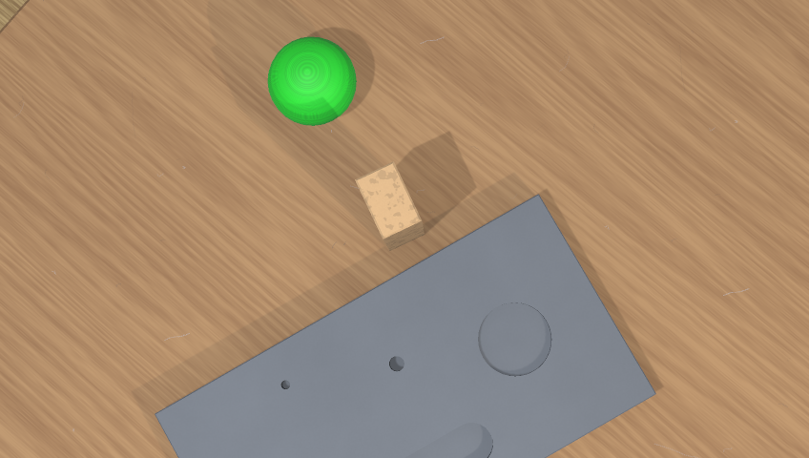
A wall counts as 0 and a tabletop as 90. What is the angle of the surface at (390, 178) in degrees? 90 degrees
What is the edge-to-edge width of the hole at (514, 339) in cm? 3 cm
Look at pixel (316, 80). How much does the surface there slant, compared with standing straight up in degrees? 74 degrees
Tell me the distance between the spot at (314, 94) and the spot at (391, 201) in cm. 7 cm
